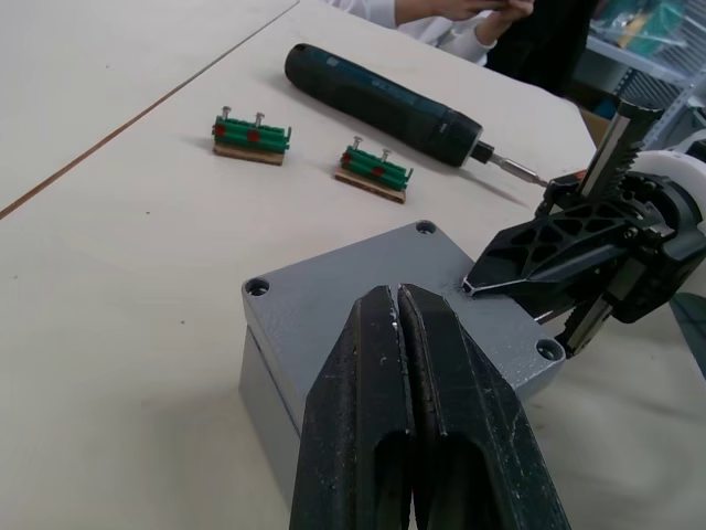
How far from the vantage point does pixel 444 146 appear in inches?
13.04

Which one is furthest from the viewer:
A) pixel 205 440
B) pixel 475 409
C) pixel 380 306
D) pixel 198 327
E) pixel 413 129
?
pixel 413 129

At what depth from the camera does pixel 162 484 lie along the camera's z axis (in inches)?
5.38

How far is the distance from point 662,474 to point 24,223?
0.31 meters

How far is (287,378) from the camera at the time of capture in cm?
11.2

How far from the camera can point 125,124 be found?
0.864 feet

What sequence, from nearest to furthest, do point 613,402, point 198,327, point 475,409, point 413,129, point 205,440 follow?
point 475,409
point 205,440
point 198,327
point 613,402
point 413,129

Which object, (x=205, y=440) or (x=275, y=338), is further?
(x=205, y=440)

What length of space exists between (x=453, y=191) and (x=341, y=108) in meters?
0.11

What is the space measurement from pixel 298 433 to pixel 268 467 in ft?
0.14

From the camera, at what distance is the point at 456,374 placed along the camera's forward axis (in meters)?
0.06

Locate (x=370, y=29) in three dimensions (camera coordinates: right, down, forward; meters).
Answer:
(0.020, -0.295, 0.545)

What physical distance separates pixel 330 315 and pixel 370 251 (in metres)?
0.03

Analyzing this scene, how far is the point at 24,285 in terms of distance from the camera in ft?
0.56

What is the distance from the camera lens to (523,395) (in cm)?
11.9

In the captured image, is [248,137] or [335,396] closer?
[335,396]

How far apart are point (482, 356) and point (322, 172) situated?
9.24 inches

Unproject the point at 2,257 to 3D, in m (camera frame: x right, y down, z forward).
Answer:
(-0.146, -0.002, 0.178)

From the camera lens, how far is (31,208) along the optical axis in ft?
0.65

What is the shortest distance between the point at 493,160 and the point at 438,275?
0.23m

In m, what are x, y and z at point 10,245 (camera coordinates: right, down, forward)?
(-0.147, -0.007, 0.182)

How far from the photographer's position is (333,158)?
0.30m

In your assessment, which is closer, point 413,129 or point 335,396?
point 335,396
